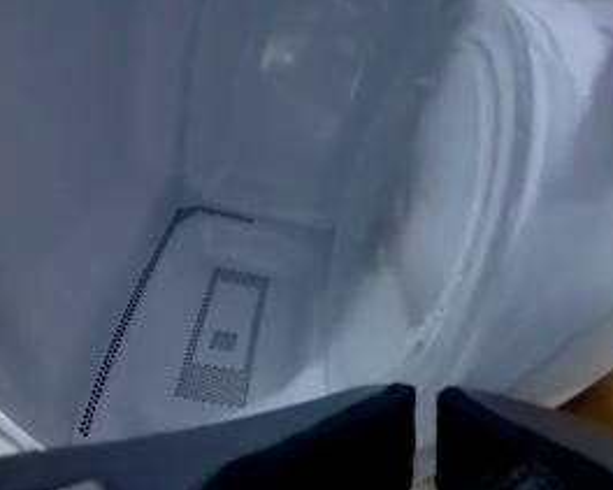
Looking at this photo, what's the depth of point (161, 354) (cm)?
It's roughly 30.8 cm from the lens.
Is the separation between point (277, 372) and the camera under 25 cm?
No
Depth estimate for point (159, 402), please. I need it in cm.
About 28.0 cm from the camera.
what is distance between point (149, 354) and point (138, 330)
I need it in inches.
About 0.9 in.
